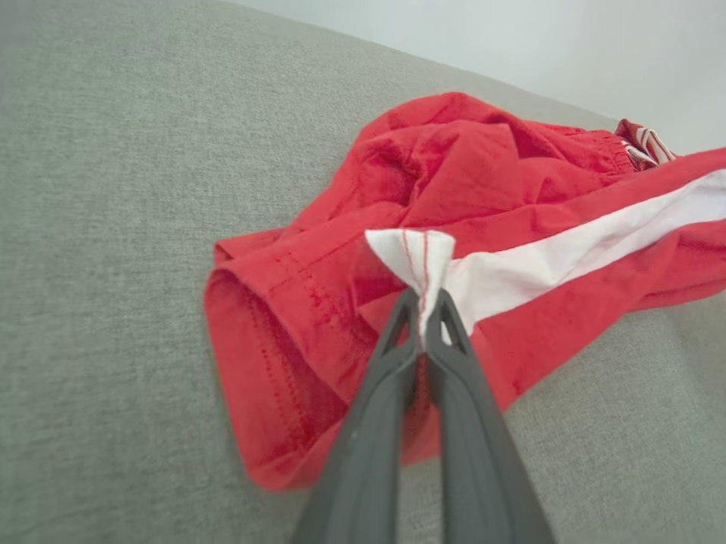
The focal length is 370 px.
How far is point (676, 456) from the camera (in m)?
0.19
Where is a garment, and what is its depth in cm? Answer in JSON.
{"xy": [594, 239], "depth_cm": 16.4}
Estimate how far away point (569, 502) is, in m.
0.14
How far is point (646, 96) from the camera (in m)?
0.79
